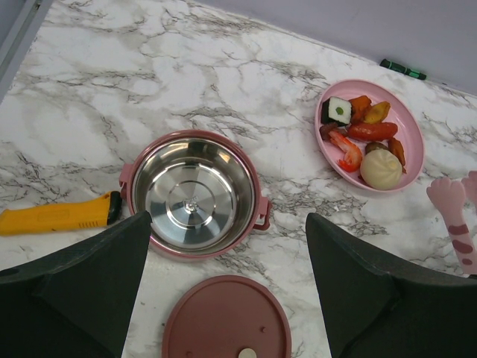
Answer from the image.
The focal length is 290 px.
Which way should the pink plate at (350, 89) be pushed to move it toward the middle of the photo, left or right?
left
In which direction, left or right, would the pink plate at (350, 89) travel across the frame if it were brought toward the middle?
left
